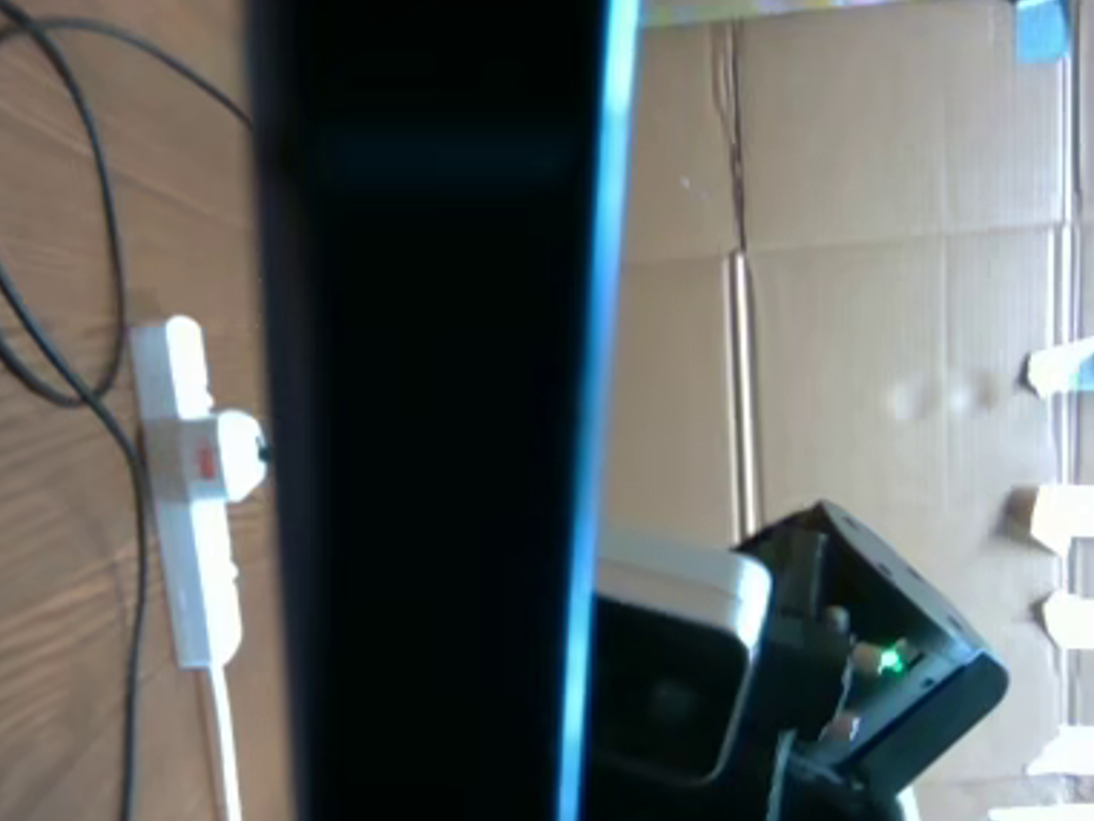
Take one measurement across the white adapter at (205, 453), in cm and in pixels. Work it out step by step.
Real size: about 20.6 cm
Edges: (186, 318), (235, 653)
Size in the image = sqrt((235 - 186)^2 + (653 - 318)^2) = 339 px
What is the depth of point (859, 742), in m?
0.246
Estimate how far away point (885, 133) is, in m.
0.854
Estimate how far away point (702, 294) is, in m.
0.893
